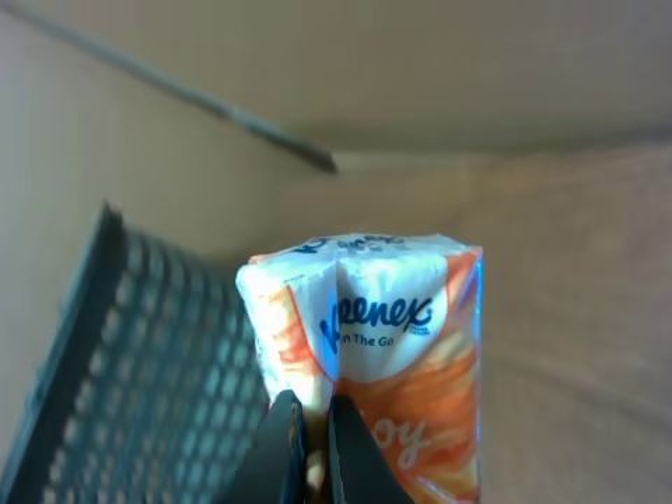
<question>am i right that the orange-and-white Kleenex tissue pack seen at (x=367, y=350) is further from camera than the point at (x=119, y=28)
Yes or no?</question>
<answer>no</answer>
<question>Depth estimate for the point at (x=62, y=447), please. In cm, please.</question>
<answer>Approximately 42.0cm.</answer>
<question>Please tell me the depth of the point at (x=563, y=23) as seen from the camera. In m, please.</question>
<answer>Maybe 0.231m.</answer>
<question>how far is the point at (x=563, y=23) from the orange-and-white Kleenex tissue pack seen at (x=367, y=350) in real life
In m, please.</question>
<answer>About 0.221m, straight-line.</answer>
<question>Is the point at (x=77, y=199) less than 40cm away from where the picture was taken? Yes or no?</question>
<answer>no</answer>
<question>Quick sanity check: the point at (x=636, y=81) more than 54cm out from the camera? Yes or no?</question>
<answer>no</answer>
